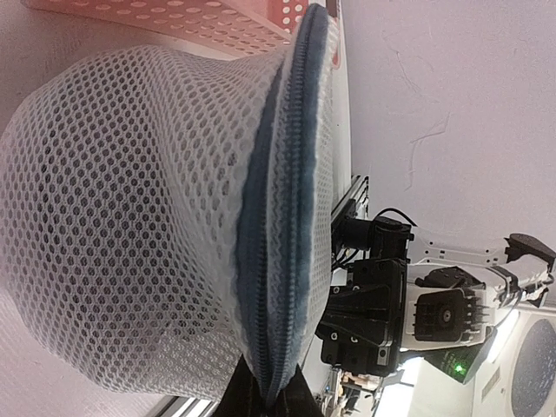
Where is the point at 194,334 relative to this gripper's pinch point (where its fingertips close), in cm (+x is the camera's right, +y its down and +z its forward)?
(-3.0, -0.1, 1.5)

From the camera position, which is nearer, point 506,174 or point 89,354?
point 89,354

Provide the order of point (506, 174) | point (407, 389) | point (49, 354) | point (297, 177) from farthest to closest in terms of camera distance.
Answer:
point (407, 389) → point (506, 174) → point (49, 354) → point (297, 177)

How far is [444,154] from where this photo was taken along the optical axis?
59.5cm

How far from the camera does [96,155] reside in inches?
4.06

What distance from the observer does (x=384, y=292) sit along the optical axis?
0.686ft

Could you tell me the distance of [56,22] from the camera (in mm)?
119

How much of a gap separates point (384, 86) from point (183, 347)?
2.159ft

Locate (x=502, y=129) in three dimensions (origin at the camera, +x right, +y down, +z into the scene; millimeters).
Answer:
(510, -163, 501)

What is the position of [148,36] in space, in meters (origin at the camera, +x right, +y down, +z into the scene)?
(-0.089, -0.121, 0.179)

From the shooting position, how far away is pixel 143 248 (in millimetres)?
108

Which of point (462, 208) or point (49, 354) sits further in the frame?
point (462, 208)

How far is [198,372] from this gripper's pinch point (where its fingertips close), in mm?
37

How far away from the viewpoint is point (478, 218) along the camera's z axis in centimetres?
60.4

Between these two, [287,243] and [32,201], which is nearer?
[287,243]

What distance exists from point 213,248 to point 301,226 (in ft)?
0.086

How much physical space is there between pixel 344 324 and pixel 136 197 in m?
0.162

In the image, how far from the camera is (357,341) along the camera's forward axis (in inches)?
8.51

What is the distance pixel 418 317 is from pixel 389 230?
35.5 centimetres

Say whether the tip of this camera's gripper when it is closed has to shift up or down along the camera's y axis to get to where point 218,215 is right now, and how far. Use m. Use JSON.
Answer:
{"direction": "up", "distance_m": 0.050}

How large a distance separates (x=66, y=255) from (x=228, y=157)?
3.17 inches

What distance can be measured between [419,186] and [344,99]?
0.278 metres

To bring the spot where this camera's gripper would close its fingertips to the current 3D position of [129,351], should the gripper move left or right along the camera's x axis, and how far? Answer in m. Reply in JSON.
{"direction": "left", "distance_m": 0.058}

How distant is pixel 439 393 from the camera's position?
11.180ft

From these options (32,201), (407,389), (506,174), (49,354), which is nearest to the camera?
(32,201)

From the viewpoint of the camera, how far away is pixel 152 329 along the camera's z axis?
0.107 metres

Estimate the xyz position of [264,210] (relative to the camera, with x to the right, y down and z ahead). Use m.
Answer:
(-0.002, 0.002, 0.071)
